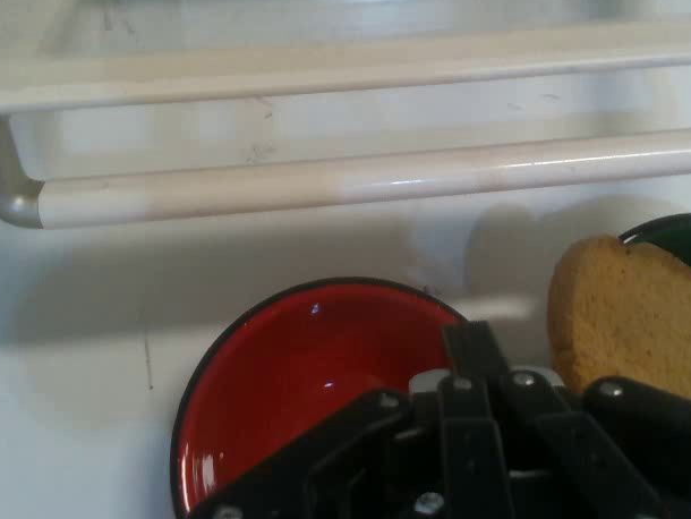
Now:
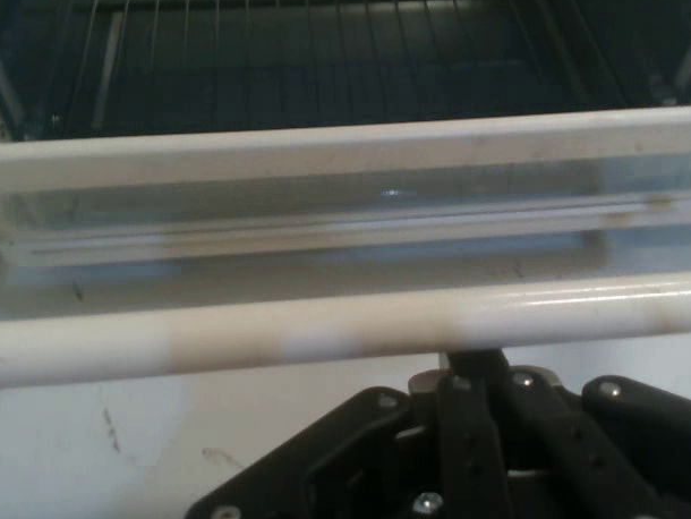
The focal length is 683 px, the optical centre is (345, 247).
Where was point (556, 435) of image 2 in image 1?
on the gripper
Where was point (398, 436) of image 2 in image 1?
moved
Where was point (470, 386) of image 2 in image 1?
on the gripper
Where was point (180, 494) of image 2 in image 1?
[219, 124]
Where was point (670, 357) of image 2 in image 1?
[651, 17]
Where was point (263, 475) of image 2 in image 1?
on the gripper
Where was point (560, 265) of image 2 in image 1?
out of view
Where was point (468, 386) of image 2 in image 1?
on the gripper
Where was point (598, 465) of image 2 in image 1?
on the gripper
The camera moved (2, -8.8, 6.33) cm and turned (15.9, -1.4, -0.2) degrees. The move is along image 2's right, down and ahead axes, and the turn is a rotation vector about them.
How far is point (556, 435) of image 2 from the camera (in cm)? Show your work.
In image 1: it moves with the camera, so can't triangulate
Depth ≈ 11.4 cm
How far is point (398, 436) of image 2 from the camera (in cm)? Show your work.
In image 1: it moved, so can't triangulate
Depth ≈ 13.1 cm
